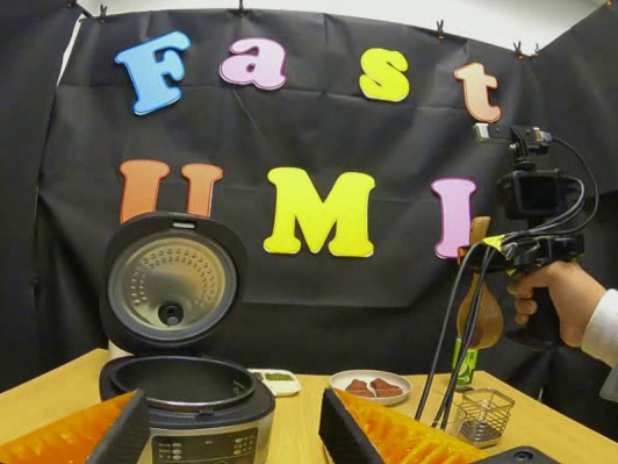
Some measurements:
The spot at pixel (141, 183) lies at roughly 1.042 m from the camera.
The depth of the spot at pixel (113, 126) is 1.026 m.
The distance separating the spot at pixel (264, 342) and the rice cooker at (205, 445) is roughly 0.765 m.
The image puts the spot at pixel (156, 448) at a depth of 0.302 m.
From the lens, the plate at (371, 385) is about 0.856 m away.
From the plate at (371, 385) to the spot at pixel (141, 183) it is 0.932 m.
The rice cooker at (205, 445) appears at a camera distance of 0.327 m.
